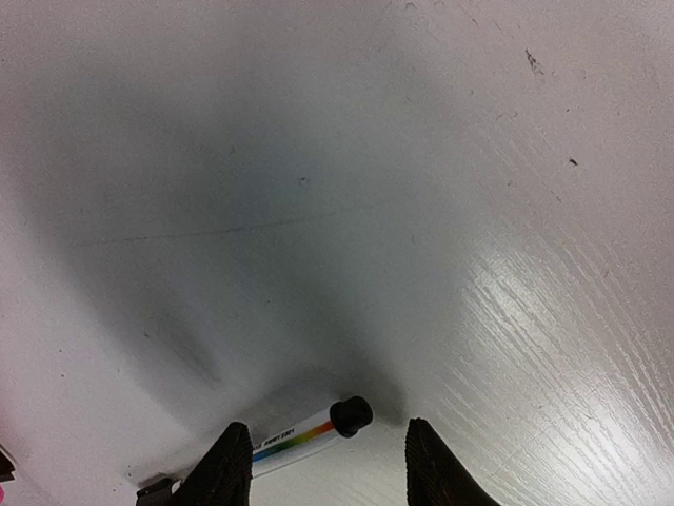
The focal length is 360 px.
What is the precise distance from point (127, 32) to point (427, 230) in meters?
0.093

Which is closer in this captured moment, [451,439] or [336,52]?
[336,52]

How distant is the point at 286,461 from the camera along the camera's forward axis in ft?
0.333

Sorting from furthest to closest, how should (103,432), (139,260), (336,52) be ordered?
(103,432) > (139,260) > (336,52)

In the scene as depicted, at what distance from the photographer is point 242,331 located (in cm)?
9.6

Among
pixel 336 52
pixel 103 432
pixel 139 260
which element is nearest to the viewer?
pixel 336 52

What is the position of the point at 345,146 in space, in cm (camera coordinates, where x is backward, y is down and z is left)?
(-7.7, -2.4, -0.4)

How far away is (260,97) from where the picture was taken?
0.076m

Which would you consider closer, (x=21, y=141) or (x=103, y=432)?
(x=21, y=141)

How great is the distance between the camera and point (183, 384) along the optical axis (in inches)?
4.21

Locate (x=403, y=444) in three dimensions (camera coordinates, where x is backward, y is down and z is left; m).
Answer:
(-0.101, 0.059, -0.023)

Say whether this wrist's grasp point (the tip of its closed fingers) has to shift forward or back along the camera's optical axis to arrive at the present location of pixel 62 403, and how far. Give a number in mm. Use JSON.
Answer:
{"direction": "forward", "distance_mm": 36}

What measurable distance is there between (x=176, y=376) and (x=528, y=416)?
112 millimetres

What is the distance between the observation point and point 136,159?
8.5 cm

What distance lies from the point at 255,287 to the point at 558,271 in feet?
0.252

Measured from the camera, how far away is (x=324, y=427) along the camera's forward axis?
0.092 meters

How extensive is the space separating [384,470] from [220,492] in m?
0.062

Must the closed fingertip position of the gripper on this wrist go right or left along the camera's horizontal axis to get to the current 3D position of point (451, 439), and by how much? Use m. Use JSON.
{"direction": "right", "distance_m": 0.036}

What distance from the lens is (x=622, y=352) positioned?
0.081 metres

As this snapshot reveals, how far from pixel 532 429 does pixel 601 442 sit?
0.035 m

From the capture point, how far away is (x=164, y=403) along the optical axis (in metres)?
0.113

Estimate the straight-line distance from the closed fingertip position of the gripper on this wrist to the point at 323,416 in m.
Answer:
0.007

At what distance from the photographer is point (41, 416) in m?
0.141

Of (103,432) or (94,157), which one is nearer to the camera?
(94,157)

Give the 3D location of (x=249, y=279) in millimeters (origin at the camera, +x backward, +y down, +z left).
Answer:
(-91, 6, 20)

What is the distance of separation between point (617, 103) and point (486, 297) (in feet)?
0.193

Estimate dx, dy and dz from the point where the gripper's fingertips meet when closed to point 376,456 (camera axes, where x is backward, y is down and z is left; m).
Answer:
(-0.011, 0.014, -0.013)
